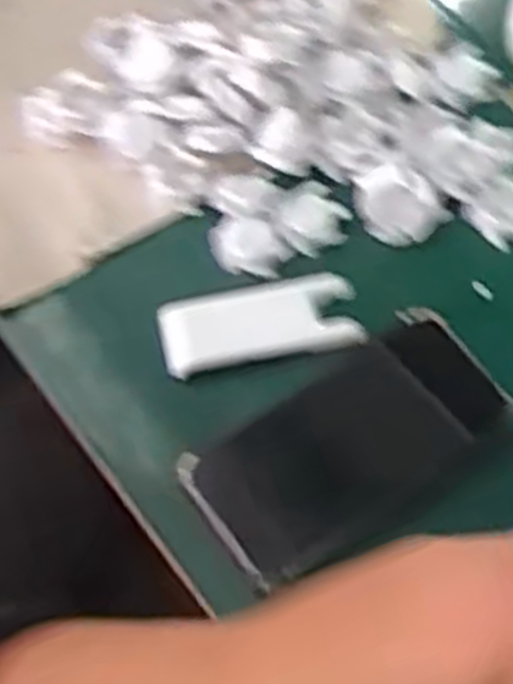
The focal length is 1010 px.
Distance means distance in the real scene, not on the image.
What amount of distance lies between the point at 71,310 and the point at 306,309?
0.448 feet

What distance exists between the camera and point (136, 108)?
0.626 metres

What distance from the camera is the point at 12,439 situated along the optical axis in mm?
607

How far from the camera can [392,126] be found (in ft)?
2.021

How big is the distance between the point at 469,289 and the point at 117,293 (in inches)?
8.01

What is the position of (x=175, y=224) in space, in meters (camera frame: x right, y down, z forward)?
(-0.048, -0.070, 0.613)

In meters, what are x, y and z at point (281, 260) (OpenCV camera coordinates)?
(0.015, -0.047, 0.586)

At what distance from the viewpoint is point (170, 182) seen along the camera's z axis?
0.624m

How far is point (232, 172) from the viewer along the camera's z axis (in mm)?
611

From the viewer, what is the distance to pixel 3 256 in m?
0.604

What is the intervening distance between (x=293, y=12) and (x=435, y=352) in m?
0.256

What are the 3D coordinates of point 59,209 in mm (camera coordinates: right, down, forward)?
(-116, -78, 619)

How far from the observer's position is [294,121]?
1.983 ft

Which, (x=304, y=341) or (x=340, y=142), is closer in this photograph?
(x=304, y=341)

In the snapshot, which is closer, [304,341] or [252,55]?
[304,341]

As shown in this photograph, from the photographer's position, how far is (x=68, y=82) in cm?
63.2

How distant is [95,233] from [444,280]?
20.5 cm

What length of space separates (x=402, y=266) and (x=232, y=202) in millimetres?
107

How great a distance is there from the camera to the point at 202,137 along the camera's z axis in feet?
2.037

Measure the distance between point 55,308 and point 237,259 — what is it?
0.107 m
